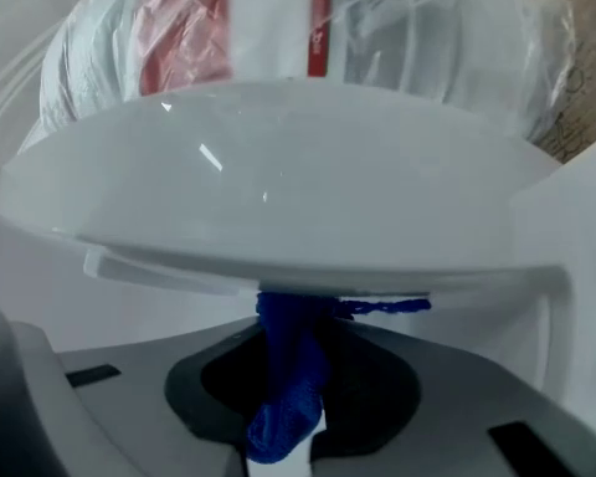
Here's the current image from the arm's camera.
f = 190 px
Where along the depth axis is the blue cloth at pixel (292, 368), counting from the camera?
84 mm
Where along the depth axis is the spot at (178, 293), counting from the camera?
175 mm
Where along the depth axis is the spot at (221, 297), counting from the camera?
180 mm
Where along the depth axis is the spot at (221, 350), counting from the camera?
65 mm
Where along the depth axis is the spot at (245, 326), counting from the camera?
89 mm
